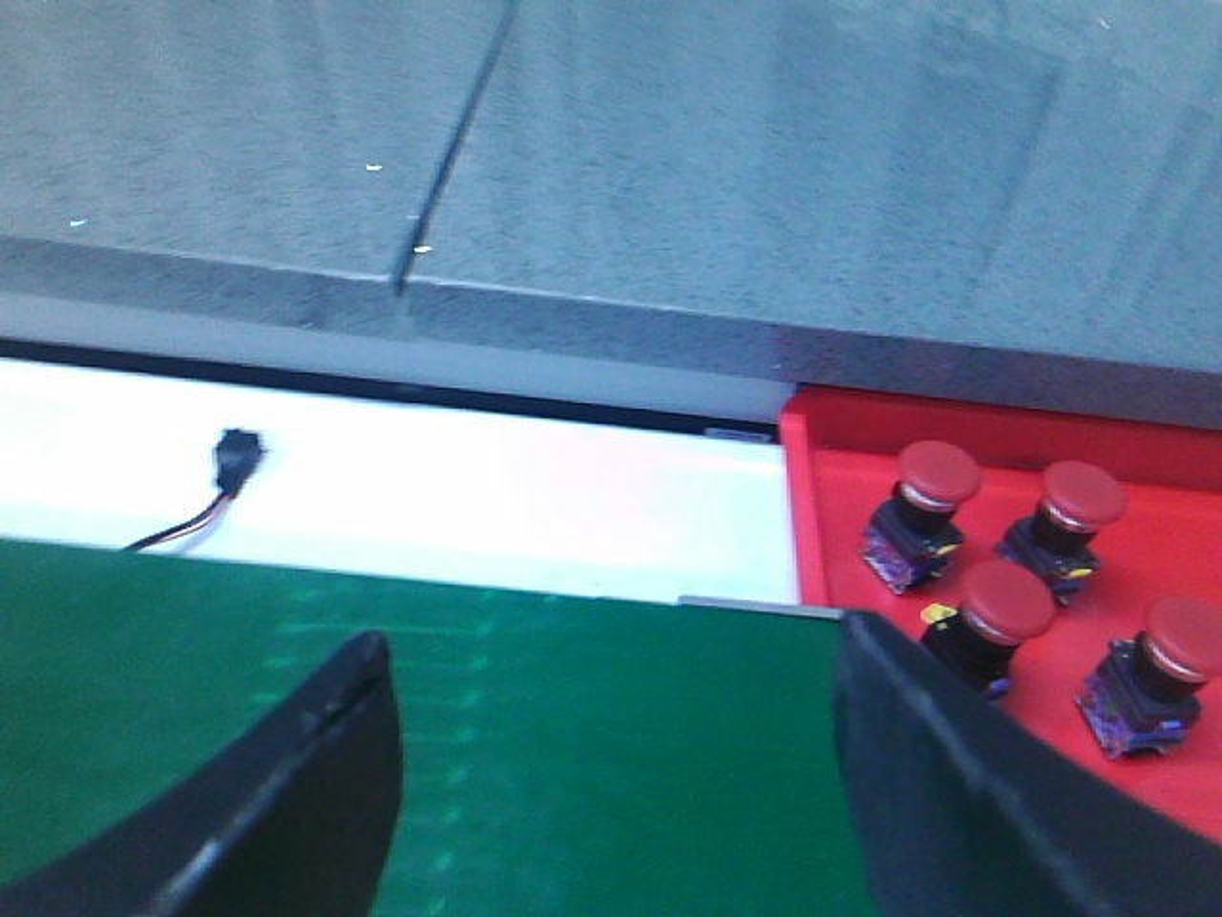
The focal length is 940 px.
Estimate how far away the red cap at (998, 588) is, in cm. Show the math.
True size ≈ 3.4 cm
Endpoints: (985, 562), (1024, 638)
Size in the image = √((1024 - 985)² + (638 - 562)²) = 85 px
Depth = focal length × true size / size in the image = 940 × 3.4 / 85 = 37.6 cm
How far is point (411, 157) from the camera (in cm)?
58.0
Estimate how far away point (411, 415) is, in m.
0.550
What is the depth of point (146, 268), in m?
0.496
